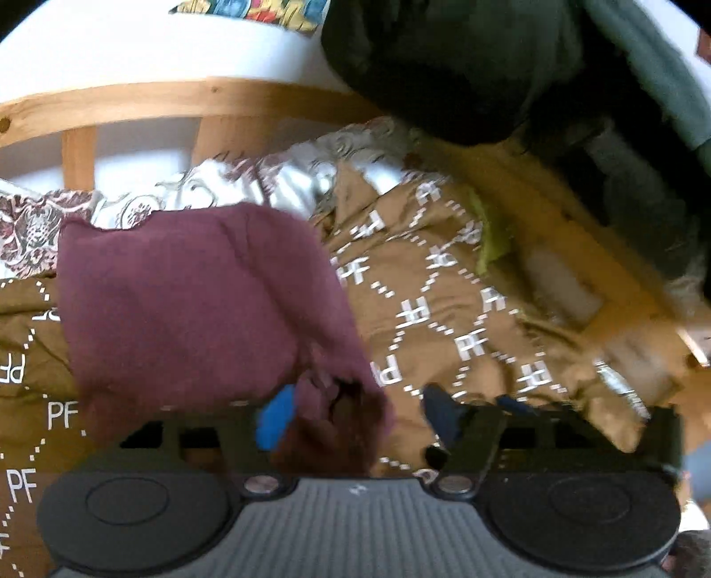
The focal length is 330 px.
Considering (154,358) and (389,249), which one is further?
(389,249)

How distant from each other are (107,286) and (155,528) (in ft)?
0.646

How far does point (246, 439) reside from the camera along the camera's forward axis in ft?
0.247

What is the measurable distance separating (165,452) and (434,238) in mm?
351

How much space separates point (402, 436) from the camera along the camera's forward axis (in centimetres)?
27.0

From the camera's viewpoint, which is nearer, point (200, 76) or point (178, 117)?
point (200, 76)

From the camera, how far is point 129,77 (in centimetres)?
24.2

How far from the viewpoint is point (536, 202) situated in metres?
0.424

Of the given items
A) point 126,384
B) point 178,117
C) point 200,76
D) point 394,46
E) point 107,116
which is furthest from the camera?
point 178,117

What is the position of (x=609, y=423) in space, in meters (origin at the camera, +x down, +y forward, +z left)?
(0.129, 0.268, -0.277)

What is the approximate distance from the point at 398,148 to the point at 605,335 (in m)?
0.409

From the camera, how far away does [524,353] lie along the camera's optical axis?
30.8 cm

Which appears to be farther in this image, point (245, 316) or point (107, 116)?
point (107, 116)

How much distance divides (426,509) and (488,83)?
31.5cm

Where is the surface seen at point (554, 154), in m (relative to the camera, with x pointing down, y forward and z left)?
(-0.196, 0.335, -0.252)

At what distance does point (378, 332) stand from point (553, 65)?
1.050ft

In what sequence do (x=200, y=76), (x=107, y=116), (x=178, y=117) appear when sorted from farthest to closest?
(x=178, y=117), (x=200, y=76), (x=107, y=116)

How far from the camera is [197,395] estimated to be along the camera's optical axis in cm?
19.0

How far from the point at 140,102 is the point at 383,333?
395mm

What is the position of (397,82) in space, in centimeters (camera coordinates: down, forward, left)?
(-19.7, 23.8, -3.4)

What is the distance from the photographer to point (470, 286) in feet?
1.138

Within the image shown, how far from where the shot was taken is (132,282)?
0.603ft

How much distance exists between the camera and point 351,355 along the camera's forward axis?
24.9 centimetres
